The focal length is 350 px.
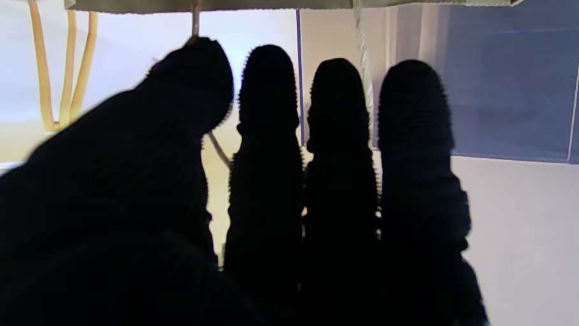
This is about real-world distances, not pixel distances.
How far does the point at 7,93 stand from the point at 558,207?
2.449 ft

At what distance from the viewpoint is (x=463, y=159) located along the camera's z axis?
457 mm

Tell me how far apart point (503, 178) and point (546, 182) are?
4.9 cm

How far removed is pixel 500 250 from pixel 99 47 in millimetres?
599

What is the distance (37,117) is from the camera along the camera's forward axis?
455 millimetres

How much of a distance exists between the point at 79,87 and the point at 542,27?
583 mm

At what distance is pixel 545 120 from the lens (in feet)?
1.444

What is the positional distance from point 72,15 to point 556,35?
1.986 ft

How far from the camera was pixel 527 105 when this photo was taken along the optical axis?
43.7 cm

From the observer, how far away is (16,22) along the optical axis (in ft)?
1.445

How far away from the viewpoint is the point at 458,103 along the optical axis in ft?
1.435

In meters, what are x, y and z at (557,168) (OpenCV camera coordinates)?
(0.321, 0.006, 0.453)

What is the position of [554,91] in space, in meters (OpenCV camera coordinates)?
(0.305, -0.084, 0.431)

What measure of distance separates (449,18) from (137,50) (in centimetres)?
39.2

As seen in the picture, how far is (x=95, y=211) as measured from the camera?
60 millimetres

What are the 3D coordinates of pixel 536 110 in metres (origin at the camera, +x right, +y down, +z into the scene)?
(0.288, -0.063, 0.438)

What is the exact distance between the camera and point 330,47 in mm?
428

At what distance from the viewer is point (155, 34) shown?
445 mm
